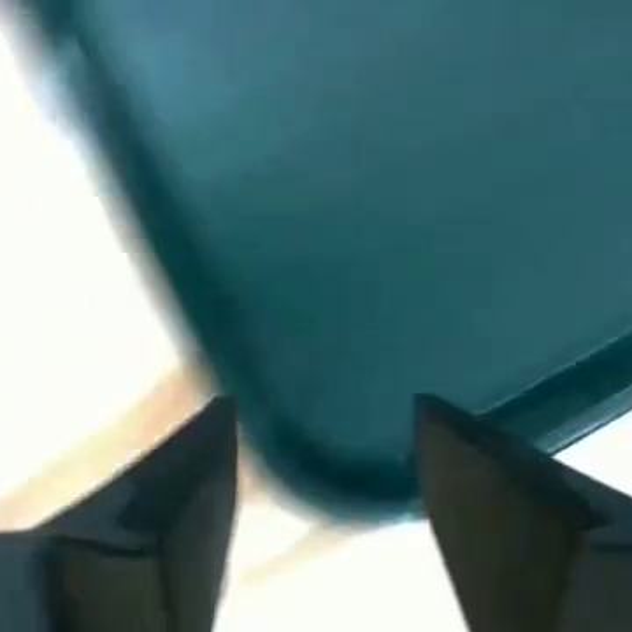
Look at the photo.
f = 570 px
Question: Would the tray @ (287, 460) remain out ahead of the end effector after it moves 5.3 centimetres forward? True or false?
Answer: true

